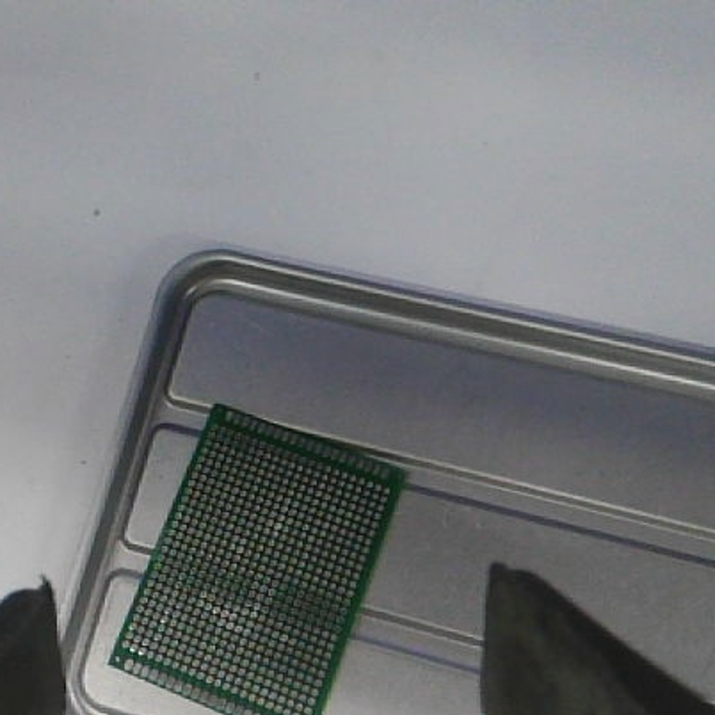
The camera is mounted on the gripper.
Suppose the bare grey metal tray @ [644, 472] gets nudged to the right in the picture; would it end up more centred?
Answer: no
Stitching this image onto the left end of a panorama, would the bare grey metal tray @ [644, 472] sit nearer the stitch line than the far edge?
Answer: yes
